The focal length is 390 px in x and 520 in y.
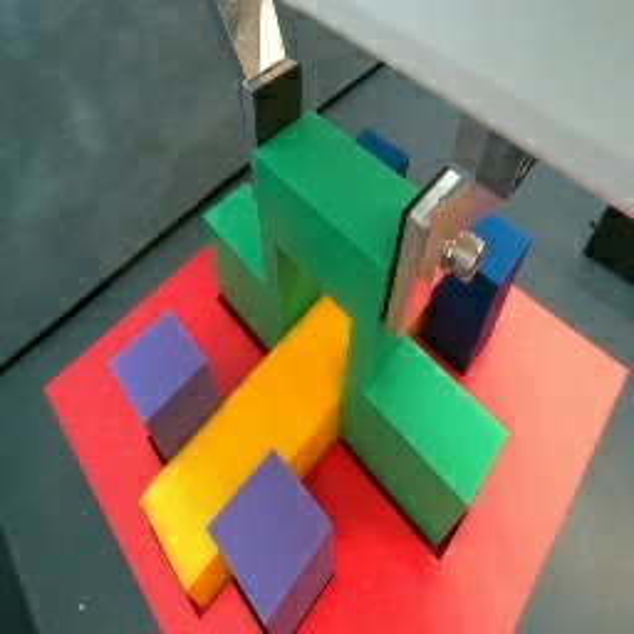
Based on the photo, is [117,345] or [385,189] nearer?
[385,189]

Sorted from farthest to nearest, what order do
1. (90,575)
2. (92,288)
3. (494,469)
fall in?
(92,288)
(90,575)
(494,469)

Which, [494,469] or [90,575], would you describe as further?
[90,575]

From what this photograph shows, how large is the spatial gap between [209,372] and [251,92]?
0.085 metres

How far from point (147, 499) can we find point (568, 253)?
0.338 metres

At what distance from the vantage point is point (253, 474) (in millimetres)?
135

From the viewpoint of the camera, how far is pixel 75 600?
21.7 cm

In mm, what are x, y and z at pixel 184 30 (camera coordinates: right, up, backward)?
(-113, 196, -348)

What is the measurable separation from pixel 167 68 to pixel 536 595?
0.398 m

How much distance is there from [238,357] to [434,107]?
1.093 feet

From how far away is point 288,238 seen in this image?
16.1 centimetres

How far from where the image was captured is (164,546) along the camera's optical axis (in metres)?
0.151

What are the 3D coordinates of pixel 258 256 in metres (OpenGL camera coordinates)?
(-0.027, 0.026, -0.208)

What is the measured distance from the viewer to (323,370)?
0.184 metres

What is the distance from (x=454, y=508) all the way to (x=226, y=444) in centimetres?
9.7

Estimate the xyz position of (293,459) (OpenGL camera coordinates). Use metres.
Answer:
(-0.007, -0.045, -0.166)

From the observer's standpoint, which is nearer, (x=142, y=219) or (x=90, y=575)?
(x=90, y=575)

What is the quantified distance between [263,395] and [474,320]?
4.10 inches

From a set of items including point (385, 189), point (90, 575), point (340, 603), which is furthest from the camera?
point (90, 575)

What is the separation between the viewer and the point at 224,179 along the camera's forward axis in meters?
0.369

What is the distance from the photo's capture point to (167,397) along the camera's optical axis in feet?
0.494

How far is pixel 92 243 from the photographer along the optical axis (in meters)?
0.316

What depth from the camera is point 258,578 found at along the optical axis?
12.0 centimetres
